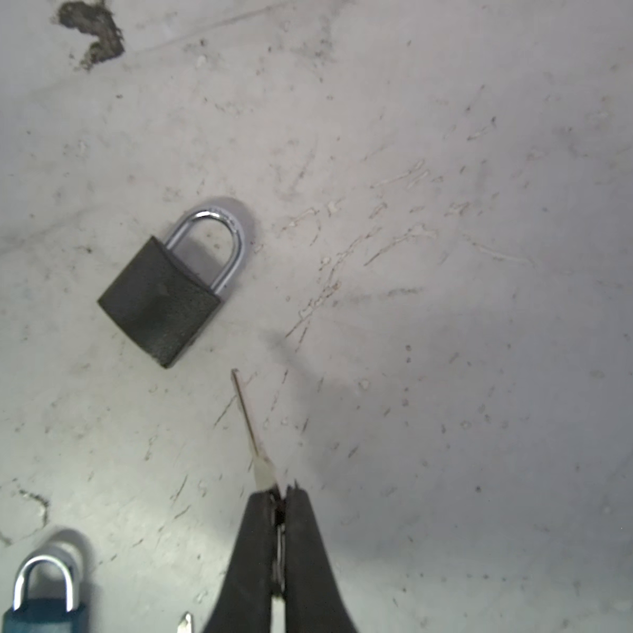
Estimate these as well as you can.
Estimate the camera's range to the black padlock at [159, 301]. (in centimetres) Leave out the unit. 11.4
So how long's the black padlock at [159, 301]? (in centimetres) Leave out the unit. 5.0
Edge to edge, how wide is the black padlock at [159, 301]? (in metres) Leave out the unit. 0.031
